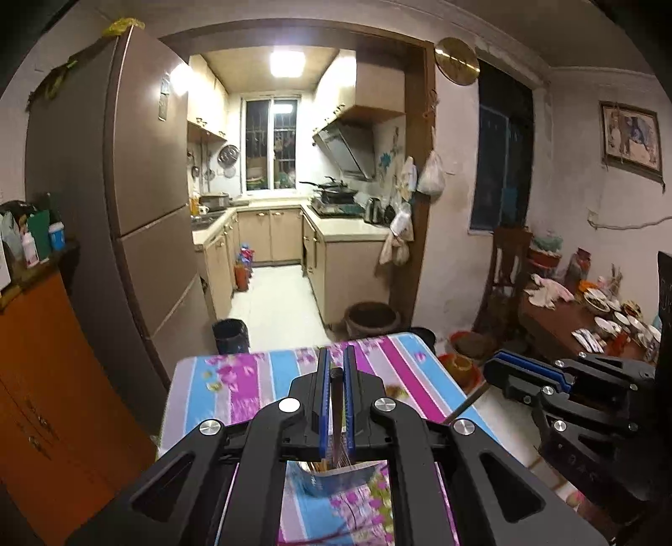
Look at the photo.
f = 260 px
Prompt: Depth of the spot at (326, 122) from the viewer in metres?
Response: About 2.05 m from the camera.

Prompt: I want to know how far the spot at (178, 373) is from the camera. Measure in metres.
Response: 0.62 m or so.

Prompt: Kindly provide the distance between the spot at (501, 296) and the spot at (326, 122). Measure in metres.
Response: ~2.17 m

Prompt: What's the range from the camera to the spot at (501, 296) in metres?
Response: Around 1.82 m.

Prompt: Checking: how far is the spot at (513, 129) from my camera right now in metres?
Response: I'd estimate 1.40 m.

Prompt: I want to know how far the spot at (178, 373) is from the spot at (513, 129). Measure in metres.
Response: 2.53 m

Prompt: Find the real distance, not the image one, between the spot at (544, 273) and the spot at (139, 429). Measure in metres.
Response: Looks like 2.74 m.

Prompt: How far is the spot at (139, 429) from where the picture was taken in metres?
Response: 0.77 m.

